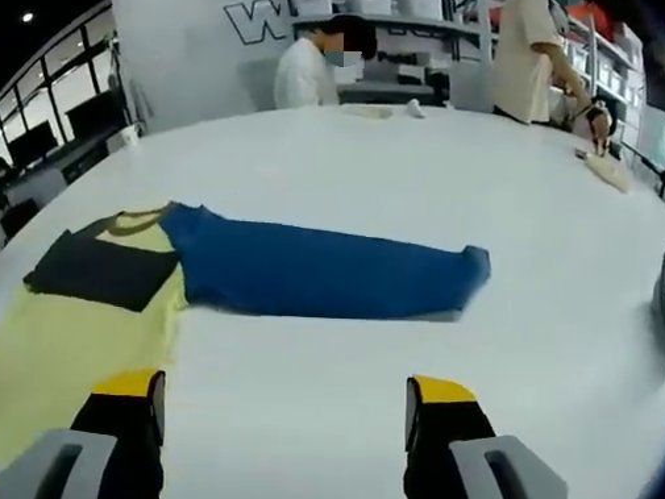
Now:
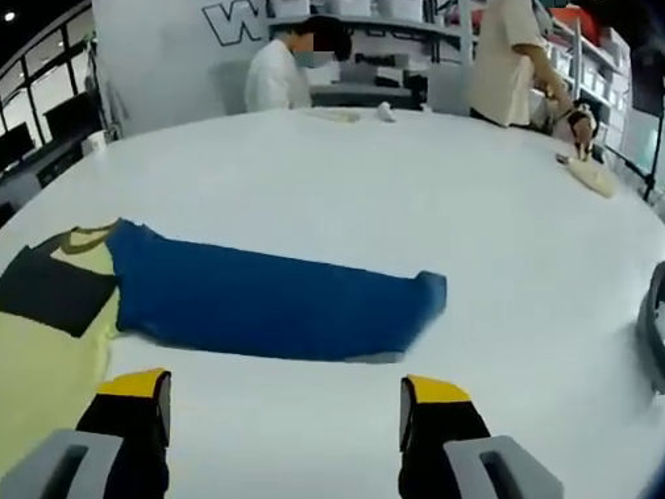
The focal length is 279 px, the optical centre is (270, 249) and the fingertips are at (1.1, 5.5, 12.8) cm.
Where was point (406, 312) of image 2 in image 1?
[456, 280]
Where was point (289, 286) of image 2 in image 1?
[348, 258]
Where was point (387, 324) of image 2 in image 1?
[440, 290]
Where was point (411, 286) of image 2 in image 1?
[458, 258]
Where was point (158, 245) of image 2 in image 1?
[217, 224]
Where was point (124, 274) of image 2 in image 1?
[184, 251]
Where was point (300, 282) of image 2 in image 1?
[358, 255]
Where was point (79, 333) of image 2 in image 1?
[140, 308]
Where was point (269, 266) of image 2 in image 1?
[328, 241]
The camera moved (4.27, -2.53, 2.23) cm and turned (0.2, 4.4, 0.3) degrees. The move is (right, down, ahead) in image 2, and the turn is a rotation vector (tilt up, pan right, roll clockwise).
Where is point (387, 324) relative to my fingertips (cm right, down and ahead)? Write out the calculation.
In image 1: (440, 290)
Lens distortion: significant, but it mostly cancels in the depth
Without the rotation = (440, 290) rotated by (-0.2, -4.4, -0.3) degrees = (412, 288)
Shift in y = 288 − 324 = -36 px
Pixels from centre = 288 − 249 = 39 px
Depth = (focal length × move down − pixels from centre × move ahead) ÷ shift = (279 × (-2.53) − 39 × 2.23) ÷ (-36) = (-705.87 − 86.97) ÷ (-36) = -792.84 ÷ (-36) = 22.0 cm
Right of the camera ≈ 10.1 cm
Down from the camera ≈ 6.5 cm
Offset = (right, down, depth) − fingertips = (10.1, 6.5, 22.0) − (1.1, 5.5, 12.8) = (9.0, 1.0, 9.2) cm
Between the fingers? no
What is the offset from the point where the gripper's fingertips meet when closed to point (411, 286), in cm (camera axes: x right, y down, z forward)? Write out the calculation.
In image 1: (458, 258)
Lens distortion: too large to triangulate
Depth ≈ 23.3 cm
Right of the camera ≈ 13.0 cm
Down from the camera ≈ 3.4 cm
Offset = (right, down, depth) − fingertips = (13.0, 3.4, 23.3) − (1.1, 5.5, 12.8) = (11.9, -2.1, 10.5) cm
Between the fingers? no
